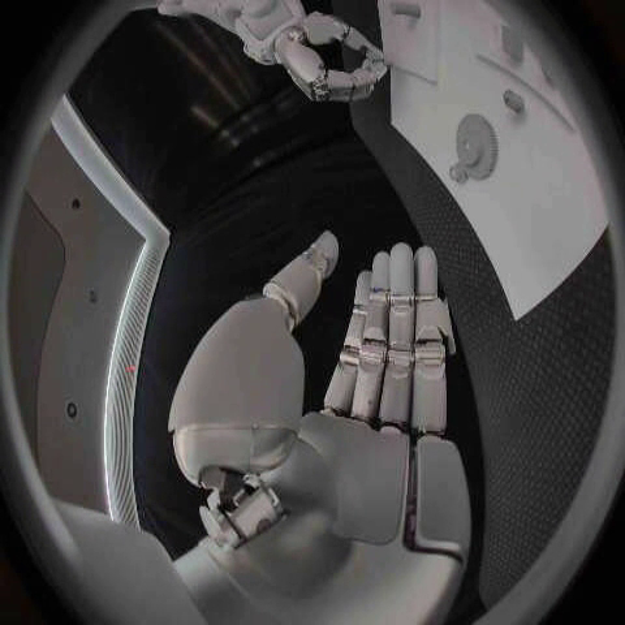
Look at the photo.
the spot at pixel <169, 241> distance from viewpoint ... 1447 millimetres.
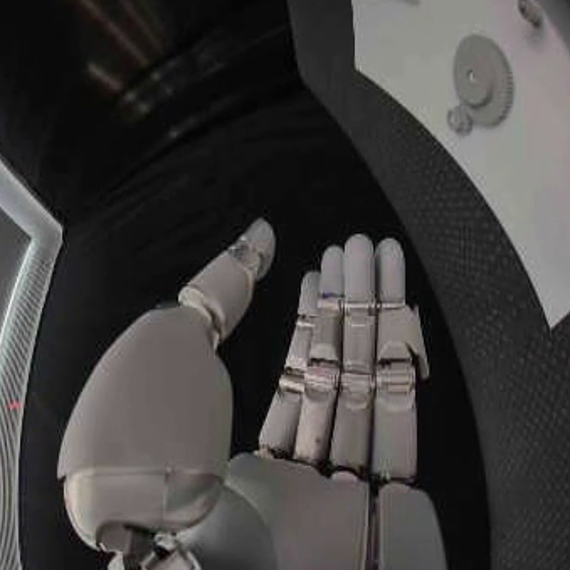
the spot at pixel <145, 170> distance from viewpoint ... 1209 millimetres.
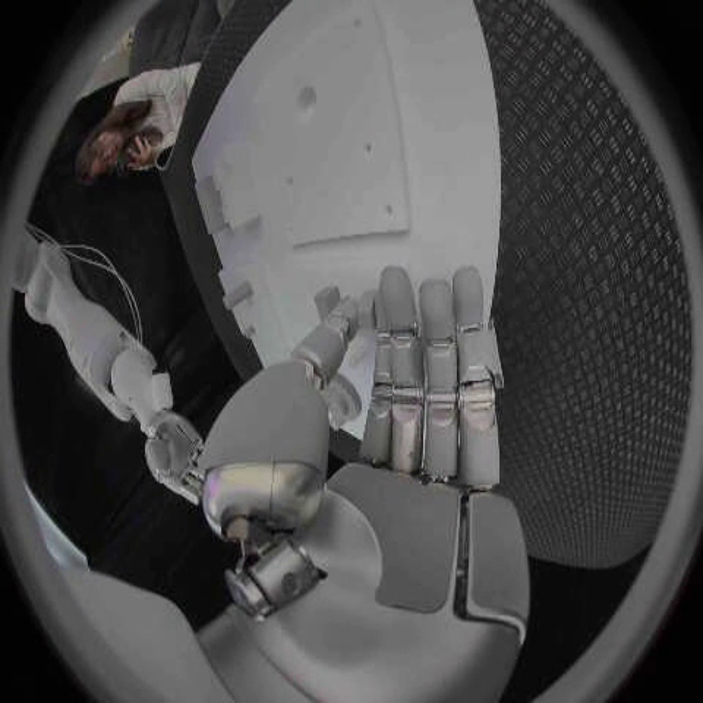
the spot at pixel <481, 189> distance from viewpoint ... 75 millimetres.
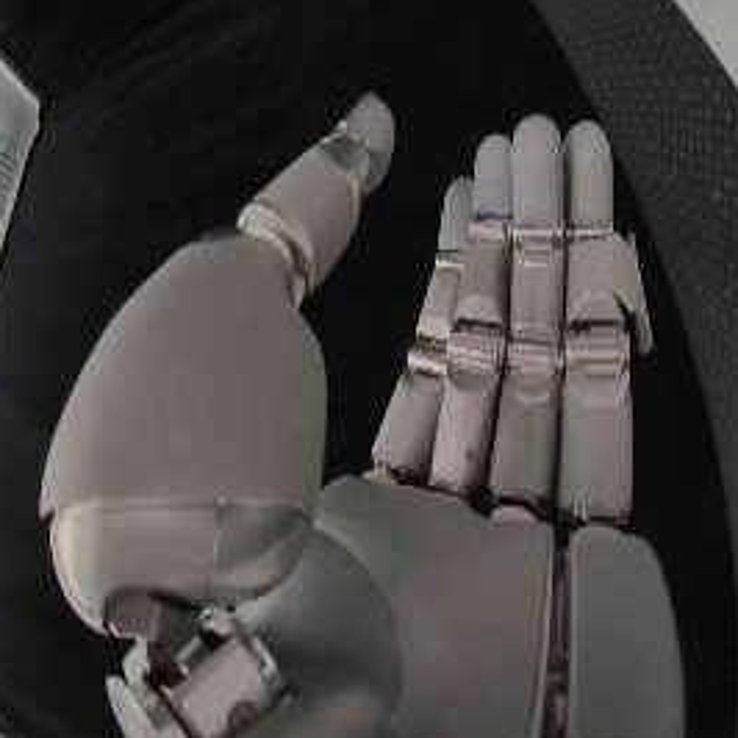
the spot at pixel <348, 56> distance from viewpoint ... 744 millimetres.
